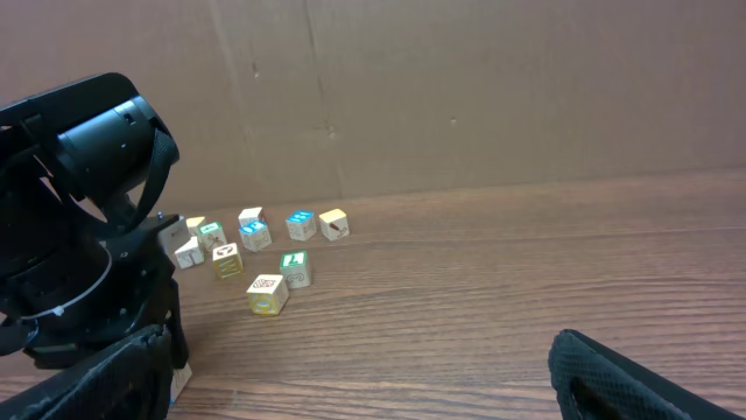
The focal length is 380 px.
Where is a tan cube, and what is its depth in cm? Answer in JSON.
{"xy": [226, 257], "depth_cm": 47.2}
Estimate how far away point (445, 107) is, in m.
0.569
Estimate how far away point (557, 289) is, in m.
0.371
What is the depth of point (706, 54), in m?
0.494
